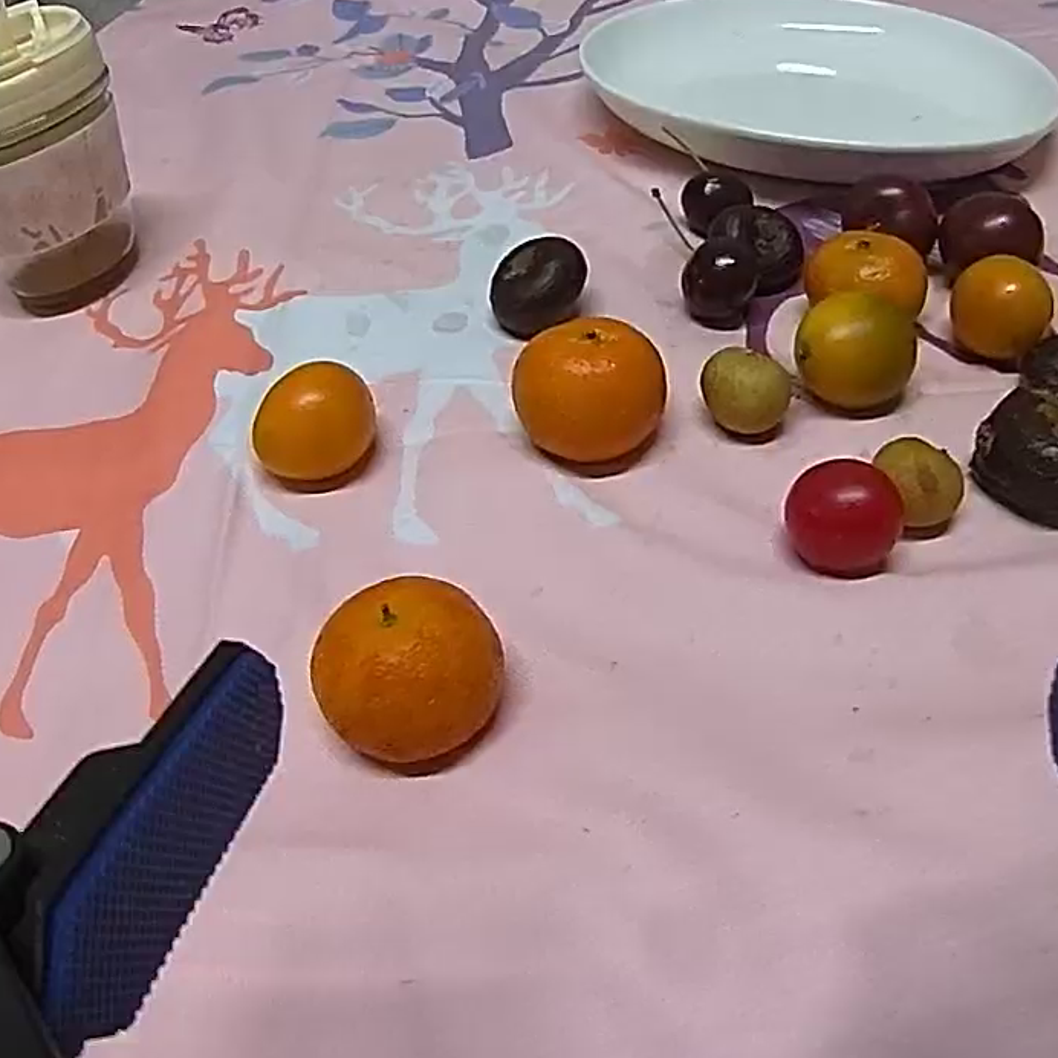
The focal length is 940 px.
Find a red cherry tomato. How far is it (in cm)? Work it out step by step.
Position in the image: (843, 505)
Edge pixels: (785, 517), (904, 517)
Size in the image = 904 - 785 = 119 px
Physical size ≈ 3.1 cm
Depth = focal length × physical size / size in the image = 940 × 3.1 / 119 = 24.5 cm
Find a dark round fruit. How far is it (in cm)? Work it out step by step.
Position in the image: (537, 285)
Edge pixels: (491, 305), (586, 262)
Size in the image = √((586 - 491)² + (305 - 262)²) = 104 px
Physical size ≈ 3.6 cm
Depth = focal length × physical size / size in the image = 940 × 3.6 / 104 = 32.5 cm
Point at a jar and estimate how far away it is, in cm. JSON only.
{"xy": [19, 90], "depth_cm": 28.9}
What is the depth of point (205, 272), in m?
0.362
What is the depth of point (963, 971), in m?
0.149
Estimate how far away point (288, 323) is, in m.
0.335
